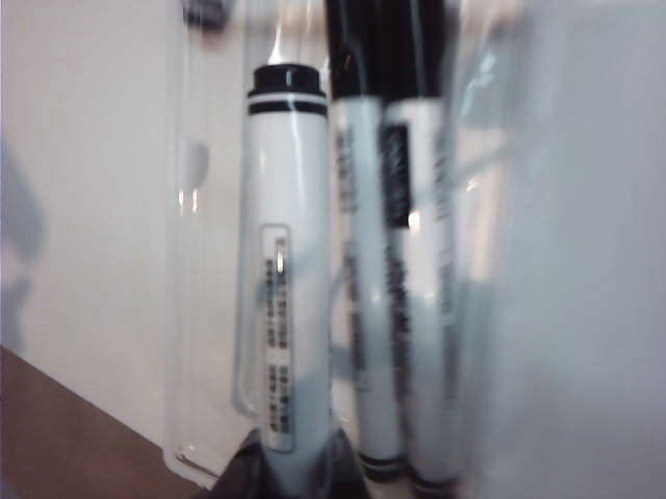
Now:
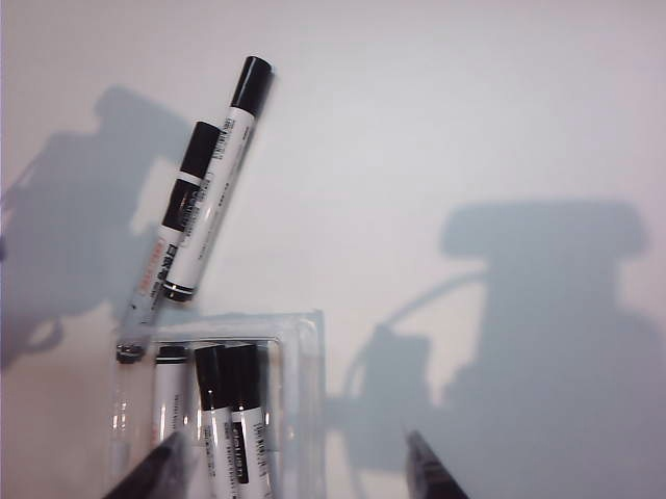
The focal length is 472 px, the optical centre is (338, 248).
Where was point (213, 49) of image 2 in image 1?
out of view
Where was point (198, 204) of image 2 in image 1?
out of view
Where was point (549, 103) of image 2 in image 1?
out of view
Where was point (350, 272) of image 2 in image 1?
out of view
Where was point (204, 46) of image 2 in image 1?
out of view
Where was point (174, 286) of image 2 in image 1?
out of view
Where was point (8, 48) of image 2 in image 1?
out of view
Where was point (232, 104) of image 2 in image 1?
out of view
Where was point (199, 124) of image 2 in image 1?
out of view
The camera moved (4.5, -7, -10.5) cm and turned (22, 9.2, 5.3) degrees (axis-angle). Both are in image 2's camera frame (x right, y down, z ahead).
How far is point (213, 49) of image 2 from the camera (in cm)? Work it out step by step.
In image 1: out of view, so can't triangulate
Estimated depth ≈ 29.9 cm
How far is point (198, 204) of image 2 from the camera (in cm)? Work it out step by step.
In image 1: out of view, so can't triangulate
Estimated depth ≈ 26.8 cm
